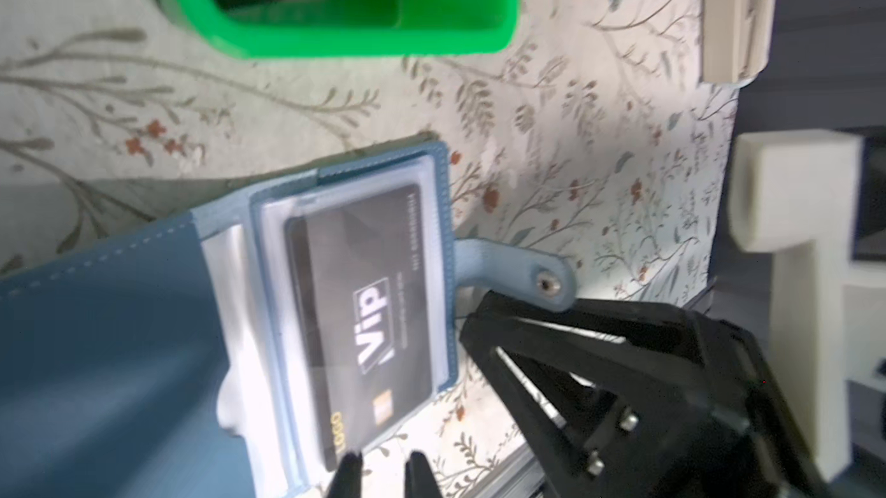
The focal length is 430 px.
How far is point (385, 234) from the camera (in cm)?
14.7
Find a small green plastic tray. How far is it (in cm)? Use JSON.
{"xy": [451, 17], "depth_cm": 12.8}
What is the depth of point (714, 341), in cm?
16.7
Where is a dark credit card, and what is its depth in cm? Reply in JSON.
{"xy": [353, 245], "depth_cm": 13.8}
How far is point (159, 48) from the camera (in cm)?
10.2
